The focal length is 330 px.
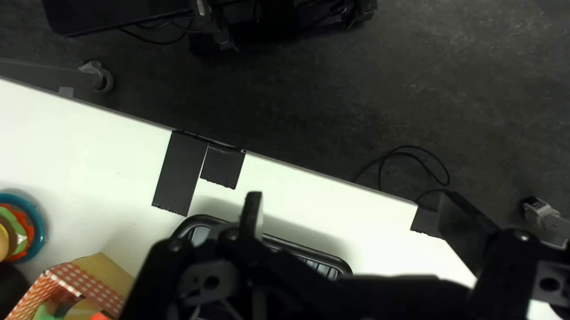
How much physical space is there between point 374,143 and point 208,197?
900mm

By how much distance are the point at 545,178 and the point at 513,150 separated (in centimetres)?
16.3

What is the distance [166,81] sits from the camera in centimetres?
120.8

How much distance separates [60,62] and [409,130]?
1.322 metres

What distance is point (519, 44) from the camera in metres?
1.146

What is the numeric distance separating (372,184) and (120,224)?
3.177ft

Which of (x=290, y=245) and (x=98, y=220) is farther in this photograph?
(x=98, y=220)

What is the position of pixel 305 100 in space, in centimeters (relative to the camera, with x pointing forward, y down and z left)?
(119.9, -22.3, -6.9)

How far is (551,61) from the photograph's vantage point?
3.779 ft

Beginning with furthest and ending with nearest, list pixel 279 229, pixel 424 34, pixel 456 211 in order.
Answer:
pixel 424 34
pixel 279 229
pixel 456 211

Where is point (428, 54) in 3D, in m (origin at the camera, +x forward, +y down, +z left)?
(1.162, -0.377, -0.505)

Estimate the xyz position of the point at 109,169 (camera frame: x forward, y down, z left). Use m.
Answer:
(0.434, 0.012, 0.234)

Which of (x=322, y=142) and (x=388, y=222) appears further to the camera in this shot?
(x=322, y=142)

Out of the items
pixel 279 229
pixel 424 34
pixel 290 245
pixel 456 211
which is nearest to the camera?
pixel 456 211

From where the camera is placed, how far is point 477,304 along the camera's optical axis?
7.5cm

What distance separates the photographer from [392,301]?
0.283ft

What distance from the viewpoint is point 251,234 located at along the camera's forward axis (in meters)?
0.120

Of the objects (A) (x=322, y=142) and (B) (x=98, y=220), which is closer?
(B) (x=98, y=220)

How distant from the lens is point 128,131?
42.3 centimetres

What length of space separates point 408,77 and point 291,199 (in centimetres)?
93.0

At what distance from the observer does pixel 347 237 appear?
44.0cm

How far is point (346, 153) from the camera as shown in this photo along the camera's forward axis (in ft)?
4.018

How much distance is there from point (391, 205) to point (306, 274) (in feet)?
1.206
